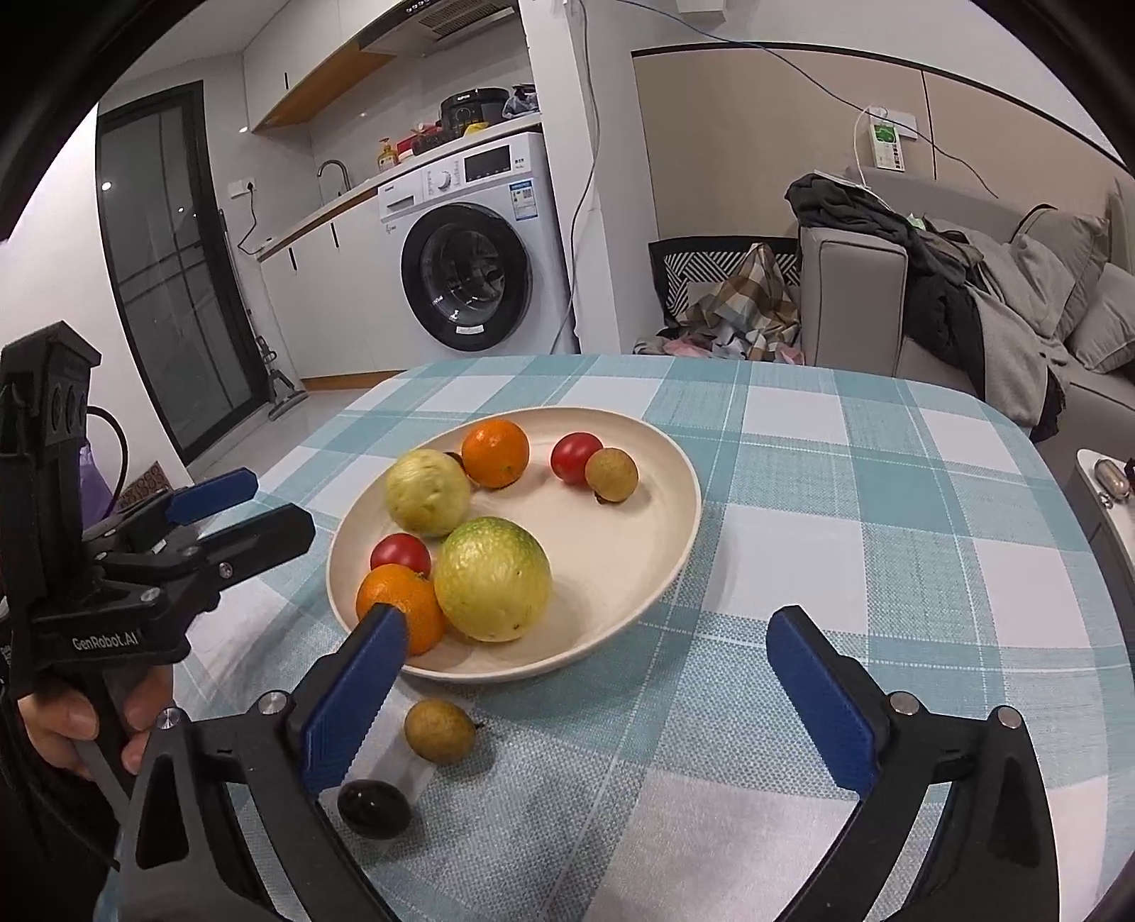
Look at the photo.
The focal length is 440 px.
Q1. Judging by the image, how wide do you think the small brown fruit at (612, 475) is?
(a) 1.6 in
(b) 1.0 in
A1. (b) 1.0 in

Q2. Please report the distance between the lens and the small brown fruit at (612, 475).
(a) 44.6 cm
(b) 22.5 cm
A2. (b) 22.5 cm

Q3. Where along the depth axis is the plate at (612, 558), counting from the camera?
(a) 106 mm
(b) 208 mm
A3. (b) 208 mm

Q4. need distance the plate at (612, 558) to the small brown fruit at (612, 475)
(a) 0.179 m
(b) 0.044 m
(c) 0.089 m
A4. (b) 0.044 m

